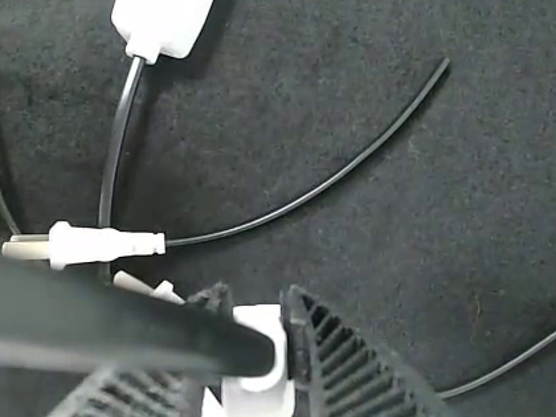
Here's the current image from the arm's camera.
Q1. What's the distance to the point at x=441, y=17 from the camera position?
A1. 234 millimetres.

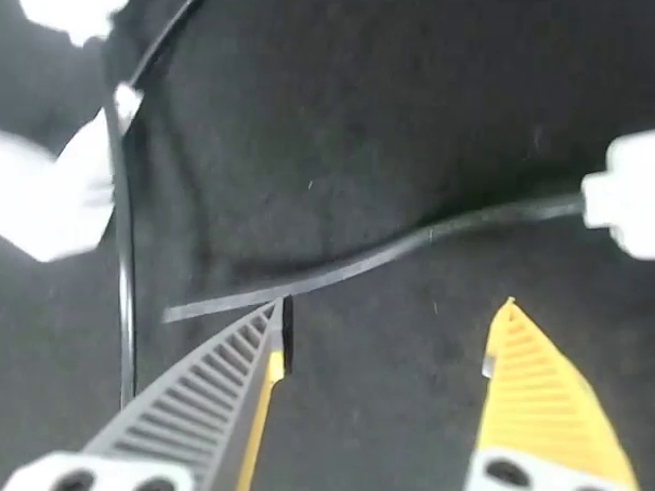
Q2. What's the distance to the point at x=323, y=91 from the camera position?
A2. 149 millimetres.

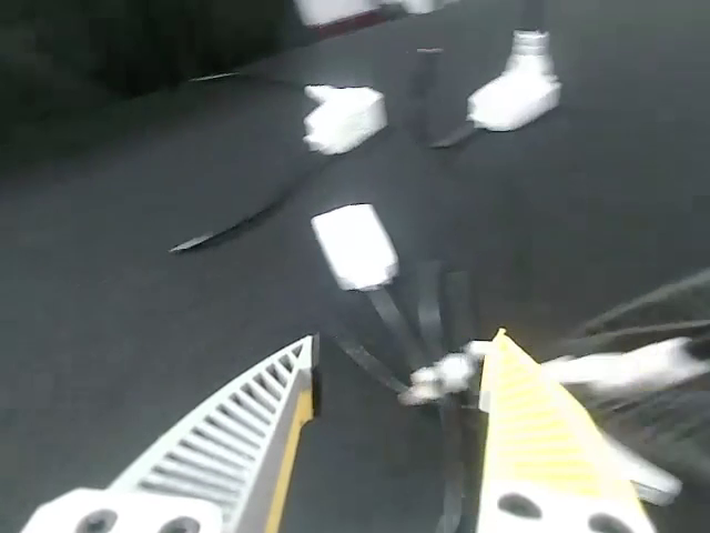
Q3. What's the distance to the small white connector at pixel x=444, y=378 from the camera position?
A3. 250 millimetres.

